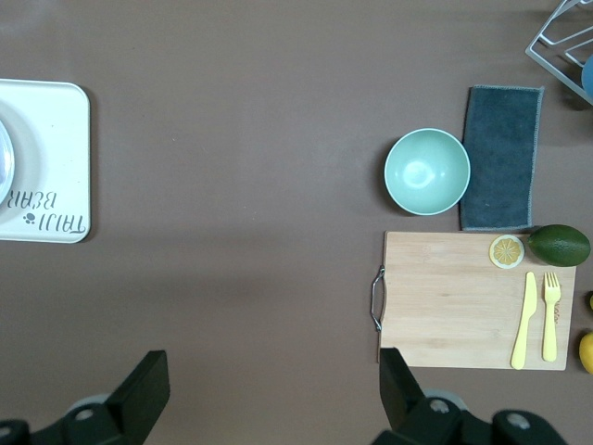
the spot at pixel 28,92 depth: 23.1 in.
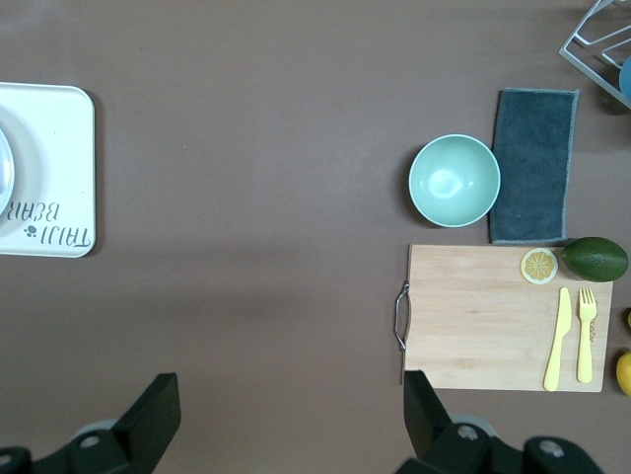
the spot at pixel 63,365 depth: 24.8 in.
